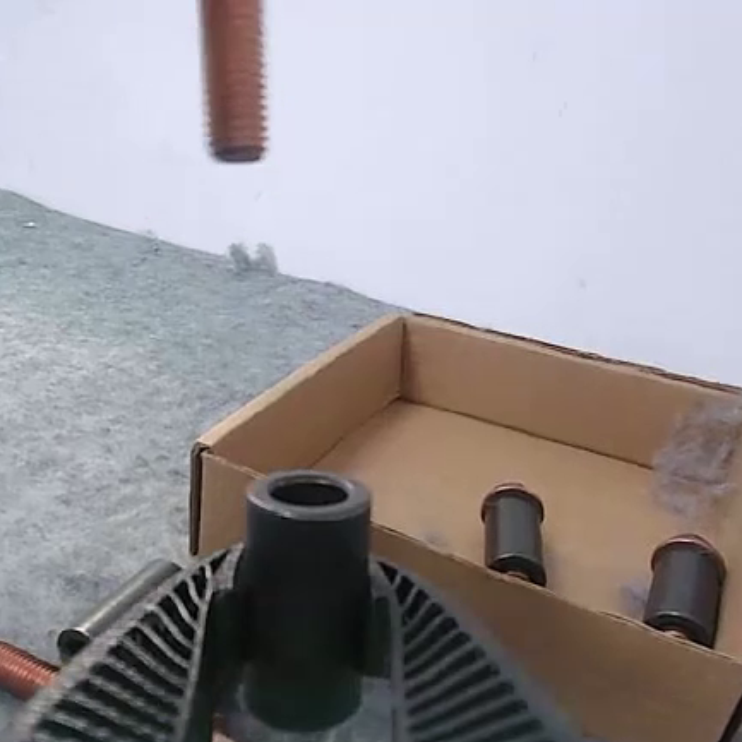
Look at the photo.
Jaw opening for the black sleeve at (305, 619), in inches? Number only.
0.8
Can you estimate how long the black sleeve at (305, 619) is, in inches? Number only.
1.6
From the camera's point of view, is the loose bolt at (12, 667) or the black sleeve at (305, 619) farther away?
loose bolt
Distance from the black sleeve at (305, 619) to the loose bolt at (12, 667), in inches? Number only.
4.6
